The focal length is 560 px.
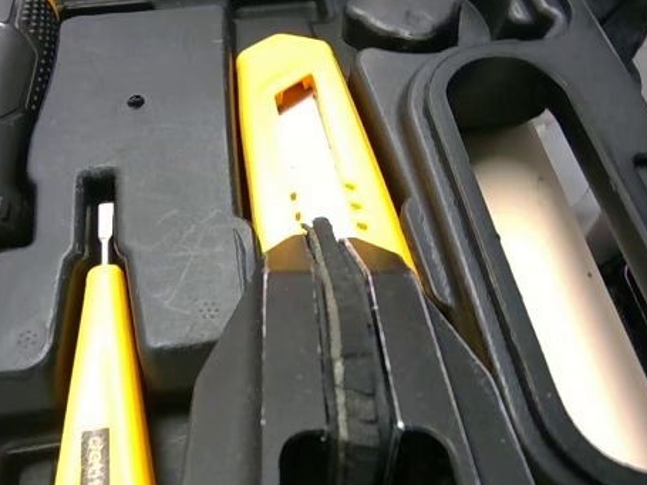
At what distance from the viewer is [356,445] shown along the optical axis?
56 mm

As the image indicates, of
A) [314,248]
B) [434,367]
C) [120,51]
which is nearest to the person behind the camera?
[434,367]

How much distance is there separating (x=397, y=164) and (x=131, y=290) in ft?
0.193

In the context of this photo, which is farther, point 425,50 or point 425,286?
point 425,50

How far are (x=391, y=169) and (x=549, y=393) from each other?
0.056 m

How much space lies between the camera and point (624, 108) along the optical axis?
0.127m

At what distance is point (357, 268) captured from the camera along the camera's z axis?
85 millimetres

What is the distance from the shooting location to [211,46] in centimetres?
13.5

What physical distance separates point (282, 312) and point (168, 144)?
6.5 centimetres

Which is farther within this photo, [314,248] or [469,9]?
[469,9]

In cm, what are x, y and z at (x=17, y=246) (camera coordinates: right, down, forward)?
(-6.0, 0.1, 10.8)

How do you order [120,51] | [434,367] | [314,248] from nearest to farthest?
1. [434,367]
2. [314,248]
3. [120,51]

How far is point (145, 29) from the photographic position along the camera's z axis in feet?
0.447

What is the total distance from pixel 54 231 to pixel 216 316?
0.125 ft

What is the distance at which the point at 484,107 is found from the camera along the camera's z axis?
0.140 meters

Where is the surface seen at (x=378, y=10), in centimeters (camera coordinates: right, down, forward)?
(1.4, -6.1, 14.9)

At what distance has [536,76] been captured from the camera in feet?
0.430

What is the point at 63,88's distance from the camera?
125 millimetres

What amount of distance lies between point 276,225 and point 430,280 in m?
0.032

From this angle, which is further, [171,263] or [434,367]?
[171,263]

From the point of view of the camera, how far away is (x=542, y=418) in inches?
3.12

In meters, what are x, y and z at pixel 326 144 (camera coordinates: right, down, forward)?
(0.000, -0.022, 0.124)
